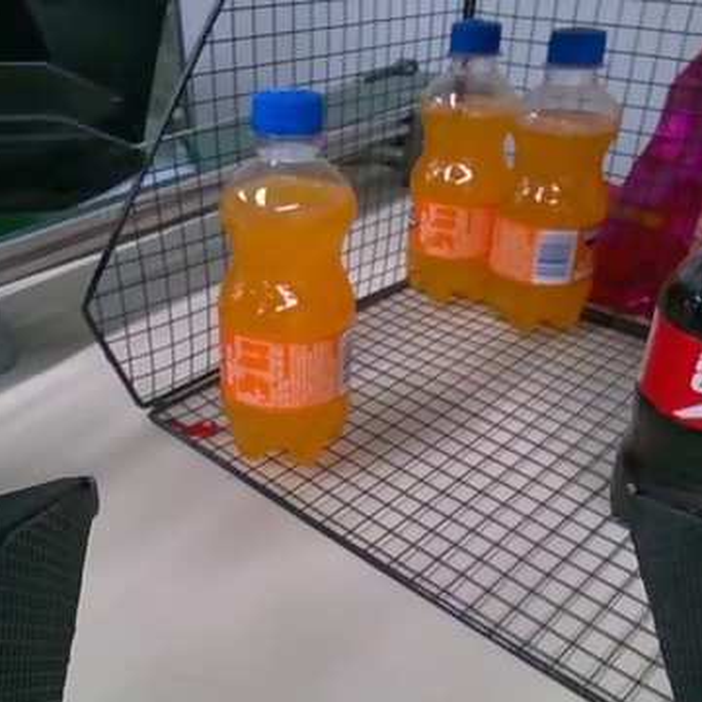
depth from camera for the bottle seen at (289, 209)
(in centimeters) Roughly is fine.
About 31 centimeters
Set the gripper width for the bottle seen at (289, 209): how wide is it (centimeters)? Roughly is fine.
About 5 centimeters
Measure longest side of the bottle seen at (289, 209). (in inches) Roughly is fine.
About 6 inches
